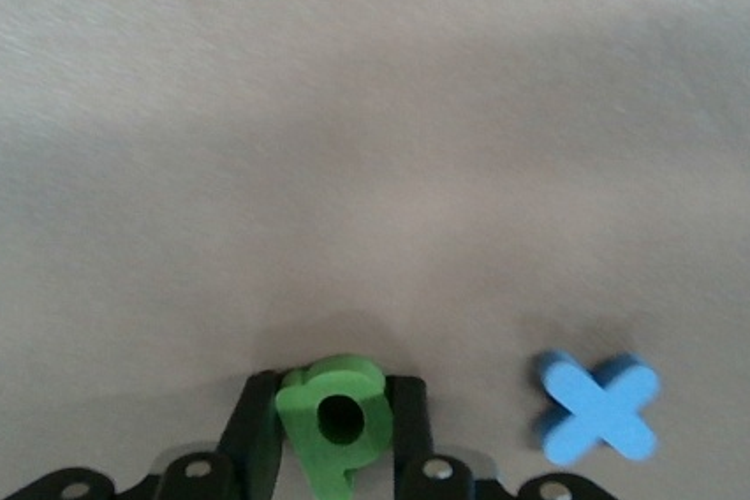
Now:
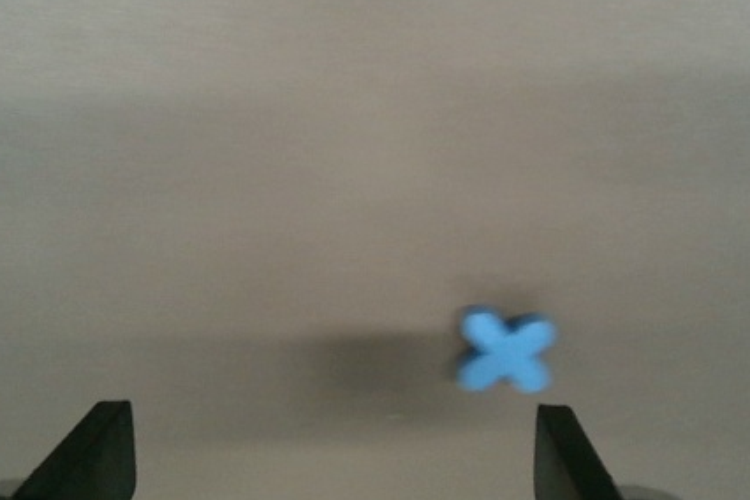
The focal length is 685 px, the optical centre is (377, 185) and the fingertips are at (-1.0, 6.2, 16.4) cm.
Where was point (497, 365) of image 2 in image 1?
[591, 427]
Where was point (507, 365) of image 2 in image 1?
[604, 426]
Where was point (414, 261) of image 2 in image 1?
[469, 301]
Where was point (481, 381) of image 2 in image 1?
[573, 448]
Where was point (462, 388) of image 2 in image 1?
[550, 459]
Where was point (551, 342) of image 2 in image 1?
[653, 393]
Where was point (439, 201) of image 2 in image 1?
[493, 220]
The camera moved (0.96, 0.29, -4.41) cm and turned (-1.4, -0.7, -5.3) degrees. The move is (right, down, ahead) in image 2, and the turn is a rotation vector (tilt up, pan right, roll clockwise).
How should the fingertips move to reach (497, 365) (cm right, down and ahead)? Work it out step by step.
Match in image 1: (591, 427)
Lens distortion: small
With the camera's turn undone = (591, 427) rotated by (1.4, 0.7, 5.3) degrees = (576, 428)
Parallax in x = 576 - 497 = 79 px
Pixels from centre = 576 - 377 = 199 px
Depth = (focal length × move right - pixels from centre × move ahead) / parallax = (685 × 0.96 - 199 × (-4.41)) / 79 = (657.6 - (-877.59)) / 79 = 1535.19 / 79 = 19.4 cm
Right of the camera = (x - centre x) × depth / focal length = (497 - 377) × 19.4 / 685 = 3.4 cm
Down from the camera = (y - centre y) × depth / focal length = (365 - 185) × 19.4 / 685 = 5.1 cm
From the fingertips = (right, down, depth) - fingertips = (3.4, 5.1, 19.4) - (-1.0, 6.2, 16.4) = (4.4, -1.1, 3.0) cm
Between the fingers? no
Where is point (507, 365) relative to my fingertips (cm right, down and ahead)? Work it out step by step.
Match in image 1: (604, 426)
Lens distortion: small
With the camera's turn undone = (604, 426) rotated by (1.4, 0.7, 5.3) degrees = (589, 428)
Parallax in x = 589 - 507 = 82 px
Pixels from centre = 589 - 377 = 212 px
Depth = (focal length × move right - pixels from centre × move ahead) / parallax = (685 × 0.96 - 212 × (-4.41)) / 82 = (657.6 - (-934.92)) / 82 = 1592.52 / 82 = 19.4 cm
Right of the camera = (x - centre x) × depth / focal length = (507 - 377) × 19.4 / 685 = 3.7 cm
Down from the camera = (y - centre y) × depth / focal length = (365 - 185) × 19.4 / 685 = 5.1 cm
From the fingertips = (right, down, depth) - fingertips = (3.7, 5.1, 19.4) - (-1.0, 6.2, 16.4) = (4.7, -1.1, 3.0) cm
Between the fingers? no
